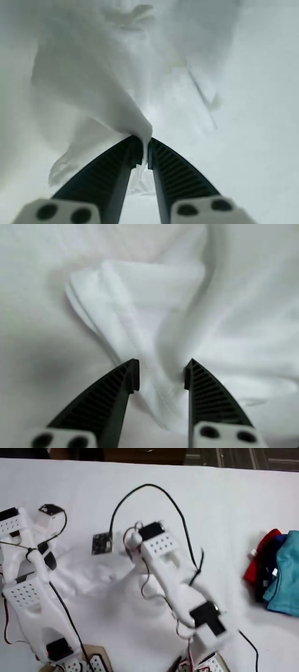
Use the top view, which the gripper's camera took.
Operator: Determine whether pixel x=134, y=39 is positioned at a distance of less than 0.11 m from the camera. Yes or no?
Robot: no
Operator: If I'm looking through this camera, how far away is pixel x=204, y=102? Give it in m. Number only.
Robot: 0.189
